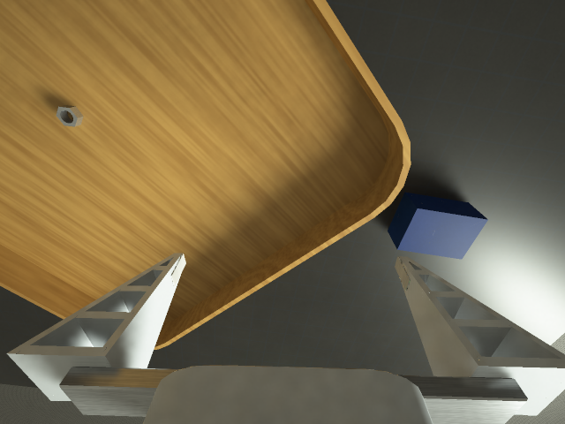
Estimate how far the block near column 435, row 225 lies from the nut near column 66, row 118 in the physical scene. Give it in inches.
About 8 inches.
Please tell me the depth of the block near column 435, row 225 as seen from the camera. Give it in inches.
Looks like 6 inches.
Check which of the tray near column 184, row 147 and the point at column 203, row 234 is farther from the camera.
The point at column 203, row 234 is the more distant one.
Which is nearer to us in this shot, the point at column 306, row 322 or the nut near column 66, row 118?
The closer one is the nut near column 66, row 118.
What depth would a depth sensor at the camera report for the point at column 262, row 87, in inches?
Around 5 inches.
i need the depth for the point at column 464, row 54
Give it in inches.
It's about 5 inches away.
Which of the point at column 390, row 88 and the point at column 563, row 201 is the camera farther from?
I'd go with the point at column 563, row 201.
Camera distance of the point at column 274, row 34, in inches?
Estimated at 5 inches.
